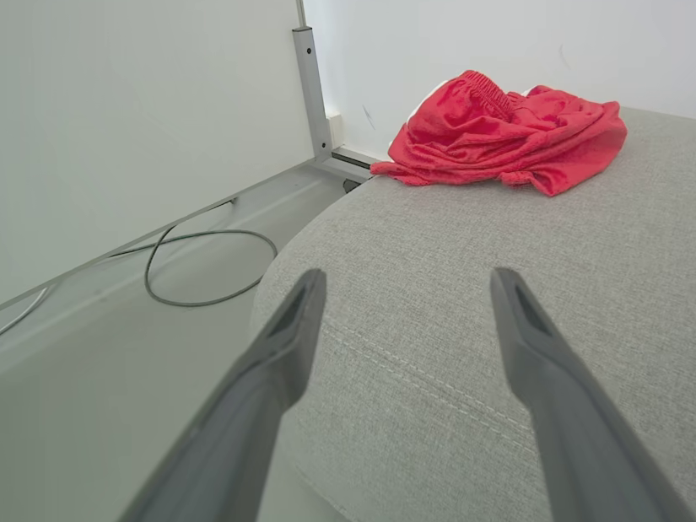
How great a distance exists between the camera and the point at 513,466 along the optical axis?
20.2cm

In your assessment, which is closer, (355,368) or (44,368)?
(355,368)

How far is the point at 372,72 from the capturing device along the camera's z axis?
93.3cm

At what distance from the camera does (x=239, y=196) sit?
94.5cm

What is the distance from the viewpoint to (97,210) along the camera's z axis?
74.4 cm

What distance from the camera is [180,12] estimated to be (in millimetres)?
732

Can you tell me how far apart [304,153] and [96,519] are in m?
0.81

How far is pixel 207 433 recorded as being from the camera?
0.07m

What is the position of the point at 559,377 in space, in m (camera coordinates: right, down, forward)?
(0.040, 0.022, 0.072)

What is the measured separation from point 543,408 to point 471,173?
0.28 meters

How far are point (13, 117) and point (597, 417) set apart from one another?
30.94 inches

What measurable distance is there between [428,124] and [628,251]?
0.614ft

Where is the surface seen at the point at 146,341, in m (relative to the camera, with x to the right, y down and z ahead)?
(-0.321, 0.131, 0.698)

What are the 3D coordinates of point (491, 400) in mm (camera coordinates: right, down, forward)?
(78, 77, 214)

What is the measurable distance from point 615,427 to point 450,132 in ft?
1.00

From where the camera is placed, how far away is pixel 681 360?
194mm

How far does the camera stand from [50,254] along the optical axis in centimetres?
71.1

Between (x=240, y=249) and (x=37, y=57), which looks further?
(x=240, y=249)

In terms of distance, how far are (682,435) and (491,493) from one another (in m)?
0.10

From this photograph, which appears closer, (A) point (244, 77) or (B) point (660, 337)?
(B) point (660, 337)

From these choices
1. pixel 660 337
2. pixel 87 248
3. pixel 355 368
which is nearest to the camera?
pixel 660 337

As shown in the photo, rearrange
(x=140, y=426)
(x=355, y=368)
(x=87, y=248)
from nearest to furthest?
(x=355, y=368) < (x=140, y=426) < (x=87, y=248)

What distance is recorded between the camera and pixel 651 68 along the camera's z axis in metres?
0.57
